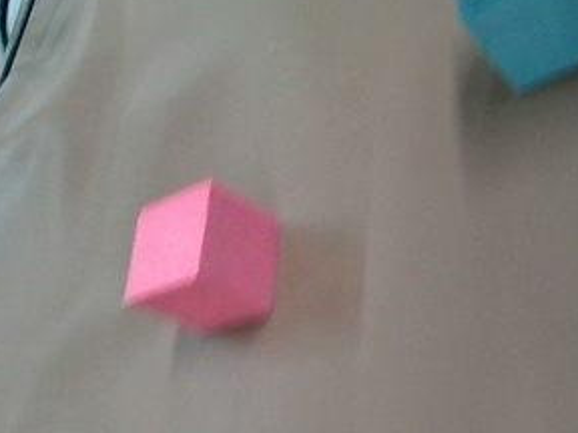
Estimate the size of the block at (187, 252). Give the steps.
Physical size ≈ 7.8 cm
Opposite edges: (135, 243), (275, 269)
Apparent size = √((275 - 135)² + (269 - 243)²) = 142 px
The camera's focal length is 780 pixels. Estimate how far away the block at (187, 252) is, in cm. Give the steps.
Distance from the camera = focal length · physical size / apparent size = 780 · 7.8 / 142 = 42.8 cm
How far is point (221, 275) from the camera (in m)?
0.41
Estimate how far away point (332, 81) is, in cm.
48.5
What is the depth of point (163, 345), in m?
0.49
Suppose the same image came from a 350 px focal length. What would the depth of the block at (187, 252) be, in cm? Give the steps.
Distance from the camera = focal length · physical size / apparent size = 350 · 7.8 / 142 = 19.2 cm
